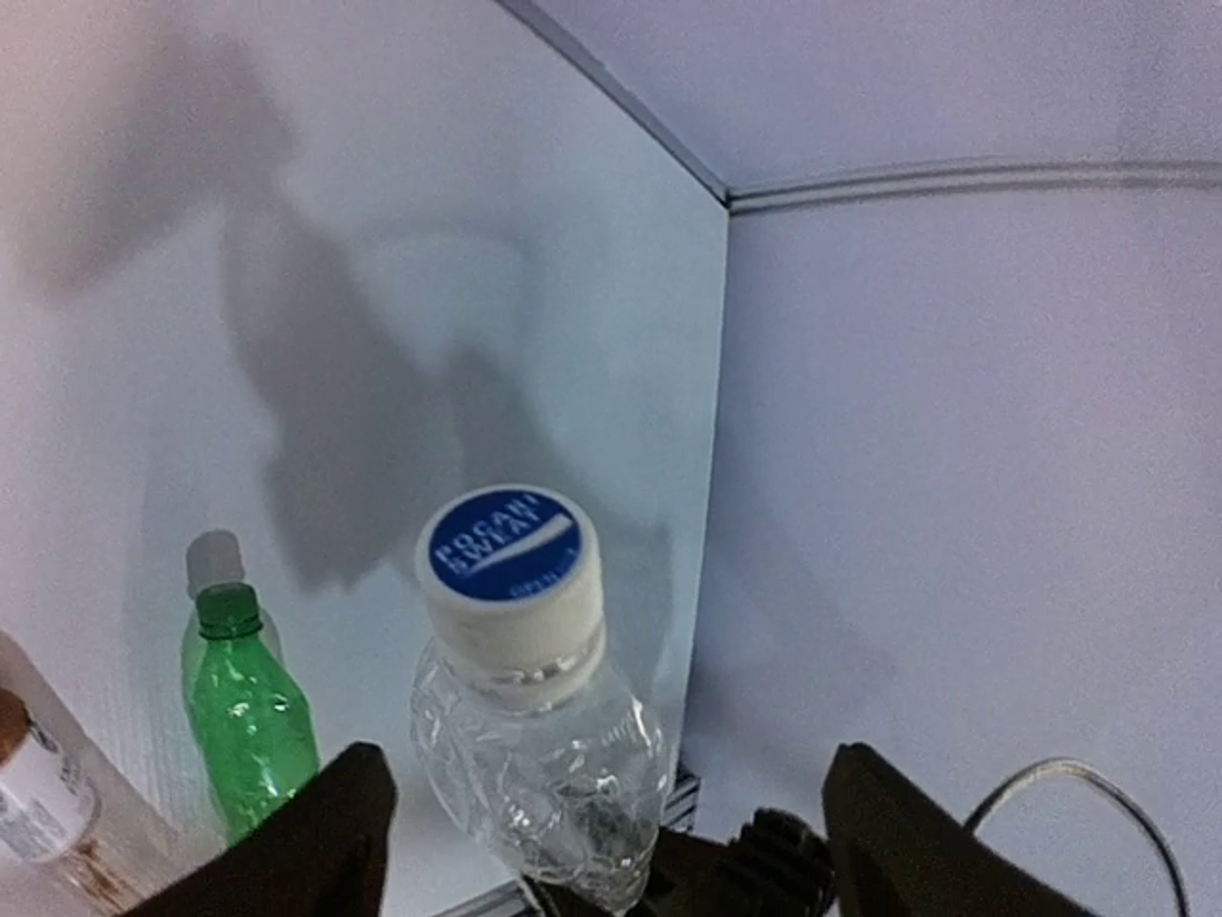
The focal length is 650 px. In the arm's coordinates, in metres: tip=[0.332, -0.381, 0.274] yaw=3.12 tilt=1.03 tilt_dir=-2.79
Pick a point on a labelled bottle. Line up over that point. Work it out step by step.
Labelled bottle: at (545, 755)
Spot straight below the gripper: (494, 740)
Offset right in the image: about 0.008 m
Offset up in the image: about -0.005 m
Image right, in the arm's axes = (cos(yaw), sin(yaw)) = (cos(3.12), sin(3.12)) = (-1.000, 0.022)
Image up, in the arm's axes = (-sin(yaw), cos(yaw)) = (-0.022, -1.000)
Move = offset right * image right + offset up * image up = 0.008 * (-1.000, 0.022) + (-0.005) * (-0.022, -1.000) = (-0.008, 0.005) m
New position = tip + move = (0.332, -0.381) + (-0.008, 0.005) = (0.324, -0.376) m
Distance to move = sqrt((-0.008)^2 + 0.005^2) = 0.009 m
Lined up before the move (within 0.02 m)? 0.009 < 0.02, so yes
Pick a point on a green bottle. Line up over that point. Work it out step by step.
Green bottle: at (252, 726)
Spot straight below the gripper: (494, 740)
Offset right in the image: about 0.035 m, ignoring height (the point only appears left of the landing spot because of the viewpoint)
Offset up in the image: about -0.092 m, ignoring height (the point only appears above the landing spot because of the viewpoint)
Image right, in the arm's axes = (cos(yaw), sin(yaw)) = (cos(3.12), sin(3.12)) = (-1.000, 0.022)
Image up, in the arm's axes = (-sin(yaw), cos(yaw)) = (-0.022, -1.000)
Move = offset right * image right + offset up * image up = 0.035 * (-1.000, 0.022) + (-0.092) * (-0.022, -1.000) = (-0.033, 0.093) m
New position = tip + move = (0.332, -0.381) + (-0.033, 0.093) = (0.299, -0.288) m
Distance to move = sqrt((-0.033)^2 + 0.093^2) = 0.099 m
Lined up before the move (within 0.02 m)? 0.099 >= 0.02, so no
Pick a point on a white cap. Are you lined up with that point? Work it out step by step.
White cap: at (506, 554)
Spot straight below the gripper: (494, 740)
Offset right in the image: about -0.004 m
Offset up in the image: about 0.037 m
Image right, in the arm's axes = (cos(yaw), sin(yaw)) = (cos(3.12), sin(3.12)) = (-1.000, 0.022)
Image up, in the arm's axes = (-sin(yaw), cos(yaw)) = (-0.022, -1.000)
Move = offset right * image right + offset up * image up = -0.004 * (-1.000, 0.022) + 0.037 * (-0.022, -1.000) = (0.003, -0.037) m
New position = tip + move = (0.332, -0.381) + (0.003, -0.037) = (0.335, -0.418) m
Distance to move = sqrt(0.003^2 + (-0.037)^2) = 0.037 m
Lined up (within 0.02 m)? 0.037 >= 0.02, so no
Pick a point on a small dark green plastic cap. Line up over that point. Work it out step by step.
Small dark green plastic cap: at (226, 606)
Spot straight below the gripper: (494, 740)
Offset right in the image: about 0.038 m, ignoring height (the point only appears left of the landing spot because of the viewpoint)
Offset up in the image: about -0.036 m, ignoring height (the point only appears above the landing spot because of the viewpoint)
Image right, in the arm's axes = (cos(yaw), sin(yaw)) = (cos(3.12), sin(3.12)) = (-1.000, 0.022)
Image up, in the arm's axes = (-sin(yaw), cos(yaw)) = (-0.022, -1.000)
Move = offset right * image right + offset up * image up = 0.038 * (-1.000, 0.022) + (-0.036) * (-0.022, -1.000) = (-0.037, 0.037) m
New position = tip + move = (0.332, -0.381) + (-0.037, 0.037) = (0.295, -0.344) m
Distance to move = sqrt((-0.037)^2 + 0.037^2) = 0.052 m
Lined up before the move (within 0.02 m)? 0.052 >= 0.02, so no
